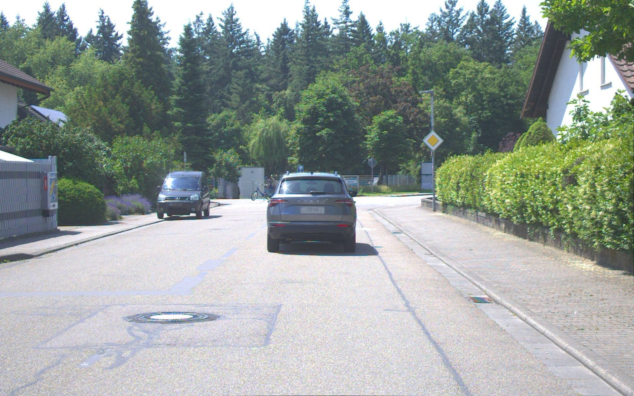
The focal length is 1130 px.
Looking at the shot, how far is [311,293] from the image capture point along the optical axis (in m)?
14.7

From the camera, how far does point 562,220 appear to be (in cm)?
2121

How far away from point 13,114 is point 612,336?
3949 cm

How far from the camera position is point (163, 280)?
1618cm

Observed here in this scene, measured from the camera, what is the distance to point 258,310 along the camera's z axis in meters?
12.6

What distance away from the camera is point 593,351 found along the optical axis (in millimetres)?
9623

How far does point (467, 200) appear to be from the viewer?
35923 mm

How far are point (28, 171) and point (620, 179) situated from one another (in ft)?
56.7

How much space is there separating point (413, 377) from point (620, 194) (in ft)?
26.5

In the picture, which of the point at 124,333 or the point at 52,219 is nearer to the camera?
the point at 124,333

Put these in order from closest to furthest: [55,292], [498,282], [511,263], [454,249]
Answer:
[55,292]
[498,282]
[511,263]
[454,249]

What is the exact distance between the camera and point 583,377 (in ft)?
28.8

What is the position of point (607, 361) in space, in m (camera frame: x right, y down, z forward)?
(2.35, 1.34, 9.10)

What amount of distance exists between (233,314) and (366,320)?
1435 millimetres

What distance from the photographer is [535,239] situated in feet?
81.1

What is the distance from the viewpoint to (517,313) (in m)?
12.8

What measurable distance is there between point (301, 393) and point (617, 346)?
137 inches

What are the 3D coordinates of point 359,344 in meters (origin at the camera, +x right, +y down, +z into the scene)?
(0.40, 1.34, 10.14)

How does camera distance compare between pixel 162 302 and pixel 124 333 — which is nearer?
pixel 124 333

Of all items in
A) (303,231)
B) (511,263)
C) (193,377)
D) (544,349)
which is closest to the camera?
(193,377)

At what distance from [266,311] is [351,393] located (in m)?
4.70

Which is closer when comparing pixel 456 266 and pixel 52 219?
pixel 456 266

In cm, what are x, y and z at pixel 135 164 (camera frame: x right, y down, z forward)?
(-804, -131, 5072)
